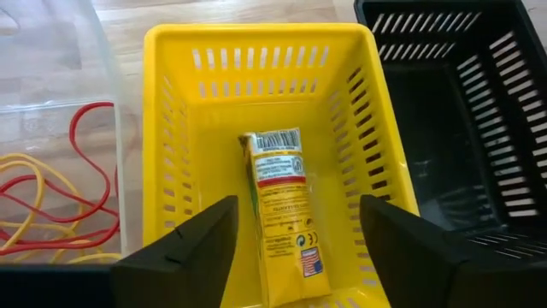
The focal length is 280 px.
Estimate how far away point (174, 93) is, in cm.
14.3
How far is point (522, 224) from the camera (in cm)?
17.1
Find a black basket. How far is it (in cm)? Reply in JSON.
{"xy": [462, 111], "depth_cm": 20.2}
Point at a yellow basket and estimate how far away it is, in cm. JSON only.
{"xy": [256, 34], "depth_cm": 13.3}
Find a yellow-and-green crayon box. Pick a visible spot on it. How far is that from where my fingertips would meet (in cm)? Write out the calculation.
Where the fingertips would meet: at (301, 205), depth: about 11.0 cm
Yellow-and-green crayon box: at (280, 214), depth: about 14.8 cm
Forward = object depth - fingertip depth = 14.8 - 11.0 = 3.8 cm
Right of the fingertips: about -0.8 cm
Down from the fingertips: about 1.2 cm
Distance = sqrt(forward^2 + right^2 + down^2) = sqrt(3.8^2 + (-0.8)^2 + 1.2^2) = 4.1 cm
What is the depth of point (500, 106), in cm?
18.0
